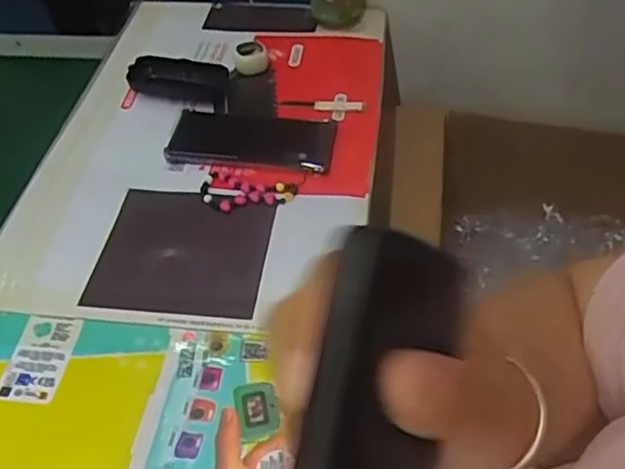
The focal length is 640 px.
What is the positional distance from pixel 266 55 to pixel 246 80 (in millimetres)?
42

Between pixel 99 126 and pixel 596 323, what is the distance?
55.0 cm

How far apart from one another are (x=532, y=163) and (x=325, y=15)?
1.149ft

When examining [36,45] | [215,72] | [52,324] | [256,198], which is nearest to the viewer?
[52,324]

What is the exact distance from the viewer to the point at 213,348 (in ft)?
1.63

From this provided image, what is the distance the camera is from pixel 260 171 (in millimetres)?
629

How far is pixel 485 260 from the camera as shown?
3.099 ft

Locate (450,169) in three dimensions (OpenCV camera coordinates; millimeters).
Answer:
(194, -91, 898)

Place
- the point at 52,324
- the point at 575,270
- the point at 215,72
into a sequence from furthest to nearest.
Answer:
the point at 215,72, the point at 52,324, the point at 575,270

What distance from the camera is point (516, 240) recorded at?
94.8 centimetres

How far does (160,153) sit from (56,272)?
0.16 metres

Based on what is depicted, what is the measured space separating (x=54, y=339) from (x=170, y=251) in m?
0.12

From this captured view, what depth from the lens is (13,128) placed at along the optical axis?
907 millimetres

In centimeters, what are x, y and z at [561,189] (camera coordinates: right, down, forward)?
(36.4, -6.6, 93.6)

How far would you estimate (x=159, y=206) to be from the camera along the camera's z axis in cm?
60.2

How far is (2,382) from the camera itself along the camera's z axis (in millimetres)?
482

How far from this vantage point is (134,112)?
2.330 ft

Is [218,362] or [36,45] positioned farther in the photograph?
[36,45]

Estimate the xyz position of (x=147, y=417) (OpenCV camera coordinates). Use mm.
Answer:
(-118, 131, 458)

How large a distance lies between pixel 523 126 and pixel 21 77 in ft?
2.23

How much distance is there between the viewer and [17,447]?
45.1 cm

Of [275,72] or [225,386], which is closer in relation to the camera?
[225,386]
